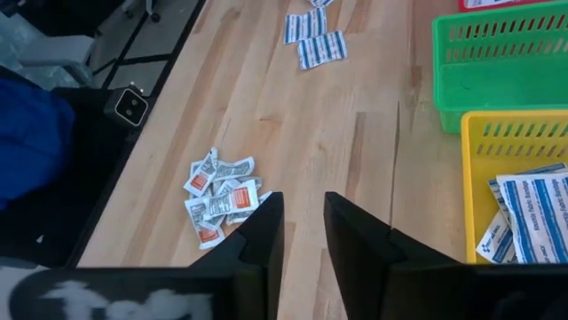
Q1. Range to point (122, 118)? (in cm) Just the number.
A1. 40.9

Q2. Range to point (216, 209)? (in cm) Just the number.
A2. 31.2

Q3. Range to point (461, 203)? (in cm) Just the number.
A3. 25.2

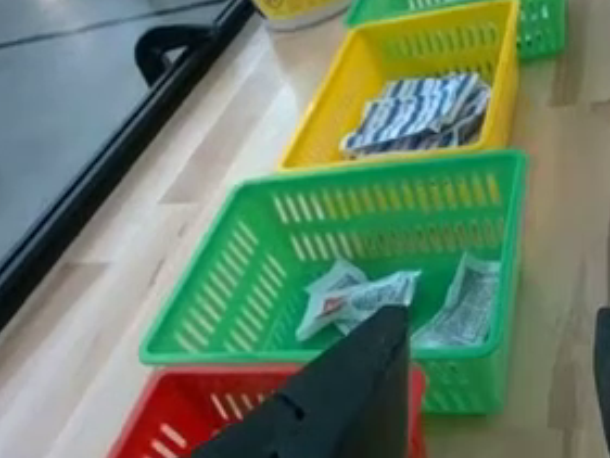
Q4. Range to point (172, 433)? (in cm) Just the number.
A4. 29.2

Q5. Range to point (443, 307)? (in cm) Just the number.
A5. 32.0

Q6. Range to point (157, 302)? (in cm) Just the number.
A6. 42.9

